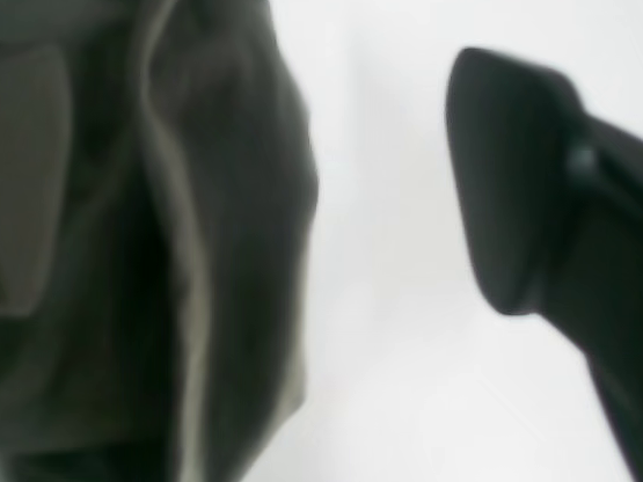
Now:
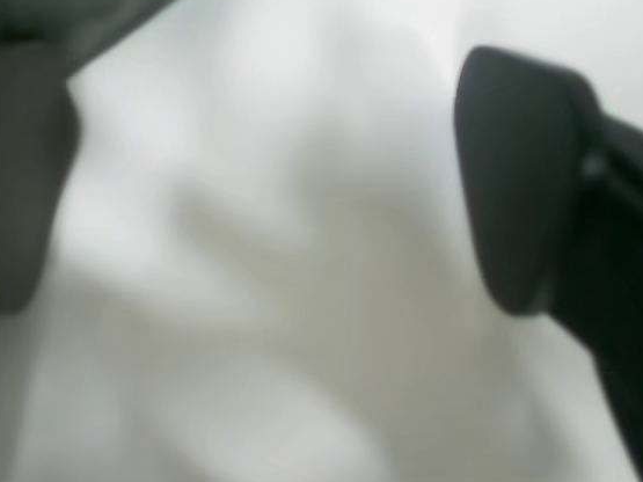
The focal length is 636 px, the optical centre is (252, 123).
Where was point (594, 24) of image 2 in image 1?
out of view
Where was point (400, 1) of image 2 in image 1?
out of view
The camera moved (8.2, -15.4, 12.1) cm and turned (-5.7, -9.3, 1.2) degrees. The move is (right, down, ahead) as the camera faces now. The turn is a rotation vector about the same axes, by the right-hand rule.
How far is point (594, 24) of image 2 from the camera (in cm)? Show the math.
Match in image 1: out of view, so can't triangulate
Estimated depth: about 13.7 cm
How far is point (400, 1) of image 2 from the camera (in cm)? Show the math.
Match in image 1: out of view, so can't triangulate
Estimated depth: about 13.9 cm
